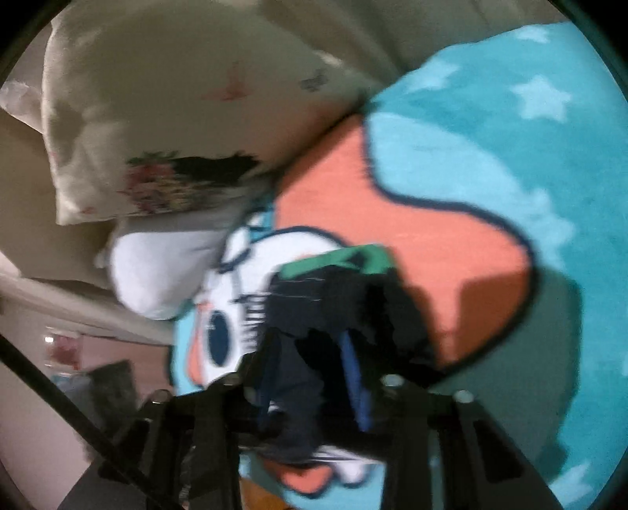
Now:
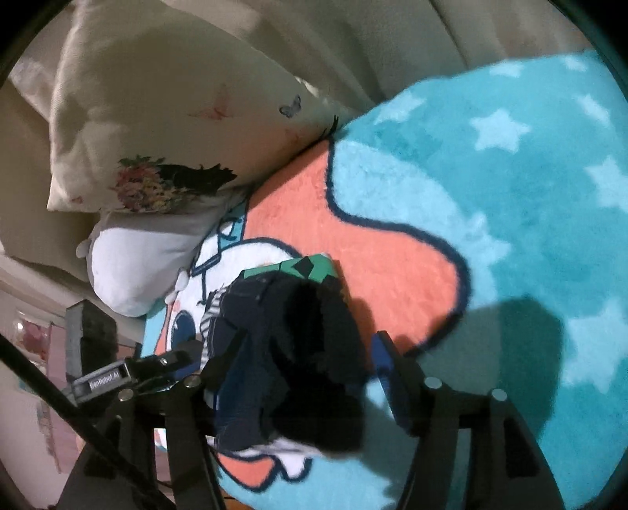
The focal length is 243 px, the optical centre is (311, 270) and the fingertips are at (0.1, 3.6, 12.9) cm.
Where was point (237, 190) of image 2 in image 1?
[262, 177]
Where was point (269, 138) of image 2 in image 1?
[292, 117]
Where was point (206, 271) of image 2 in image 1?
[236, 267]
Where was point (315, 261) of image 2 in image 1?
[371, 251]
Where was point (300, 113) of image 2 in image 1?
[323, 87]
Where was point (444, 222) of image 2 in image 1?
[505, 199]
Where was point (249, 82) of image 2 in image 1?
[264, 54]
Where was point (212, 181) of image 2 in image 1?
[233, 170]
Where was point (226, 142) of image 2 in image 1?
[245, 125]
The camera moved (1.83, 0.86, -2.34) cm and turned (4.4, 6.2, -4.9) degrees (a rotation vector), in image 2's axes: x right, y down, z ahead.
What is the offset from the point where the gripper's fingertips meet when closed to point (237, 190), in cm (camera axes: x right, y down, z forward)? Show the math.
Same point in image 1: (262, 177)
Lens distortion: small
With the camera's turn undone = (262, 177) rotated by (-4.4, -6.2, 4.9) degrees = (243, 191)
Disparity in x = 243 - 237 = 6 px, too small to triangulate
Depth by eye ≈ 31.5 cm
Right of the camera ≈ -10.4 cm
Down from the camera ≈ -11.2 cm
Offset = (right, down, depth) - fingertips = (-10.4, -11.2, 31.5) - (0.1, 3.6, 12.9) = (-10.5, -14.8, 18.6) cm
Would the fingertips close on that exact spot? no
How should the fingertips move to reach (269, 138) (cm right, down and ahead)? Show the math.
Same point in image 1: (292, 117)
Lens distortion: too large to triangulate
Depth by eye ≈ 22.7 cm
Right of the camera ≈ -4.5 cm
Down from the camera ≈ -14.0 cm
Offset = (right, down, depth) - fingertips = (-4.5, -14.0, 22.7) - (0.1, 3.6, 12.9) = (-4.6, -17.6, 9.8) cm
Would the fingertips close on that exact spot? no
